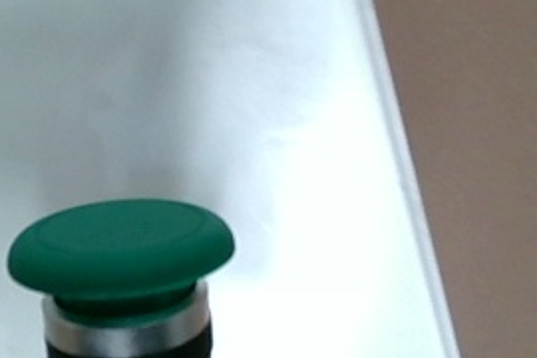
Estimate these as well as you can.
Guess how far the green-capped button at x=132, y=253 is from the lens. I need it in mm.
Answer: approx. 127 mm
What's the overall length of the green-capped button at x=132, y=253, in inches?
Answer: approx. 1.5 in
